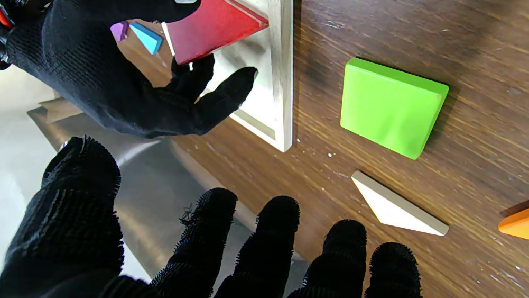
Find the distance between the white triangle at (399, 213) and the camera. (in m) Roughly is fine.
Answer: 0.21
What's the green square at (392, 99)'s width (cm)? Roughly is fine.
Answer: 5
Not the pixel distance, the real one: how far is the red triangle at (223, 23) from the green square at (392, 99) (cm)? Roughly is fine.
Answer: 12
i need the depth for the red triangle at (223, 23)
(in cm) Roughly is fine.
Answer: 20
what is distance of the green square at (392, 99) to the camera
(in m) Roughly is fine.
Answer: 0.15
